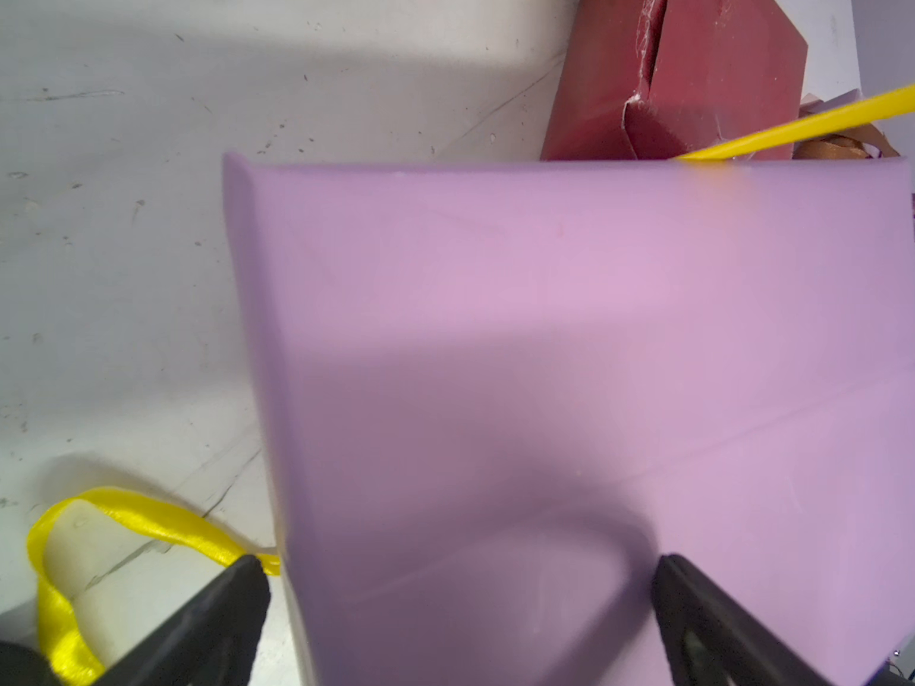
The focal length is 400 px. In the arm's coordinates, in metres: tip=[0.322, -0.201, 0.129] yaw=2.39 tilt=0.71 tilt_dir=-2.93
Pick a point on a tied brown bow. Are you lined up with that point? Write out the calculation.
Tied brown bow: at (845, 144)
Going straight down, the gripper lands at: (466, 577)
Error right in the picture ≈ 0.304 m
Error up in the picture ≈ 0.198 m
Picture right, in the arm's axes = (cos(yaw), sin(yaw)) = (cos(2.39), sin(2.39)) = (-0.731, 0.683)
Picture up, in the arm's axes = (-sin(yaw), cos(yaw)) = (-0.683, -0.731)
Move = error right × picture right + error up × picture up = 0.304 × (-0.731, 0.683) + 0.198 × (-0.683, -0.731) = (-0.357, 0.063) m
New position = tip + move = (0.322, -0.201) + (-0.357, 0.063) = (-0.035, -0.138) m
Length of the move = √((-0.357)² + 0.063²) = 0.363 m
Lined up (within 0.02 m)? 0.363 ≥ 0.02, so no
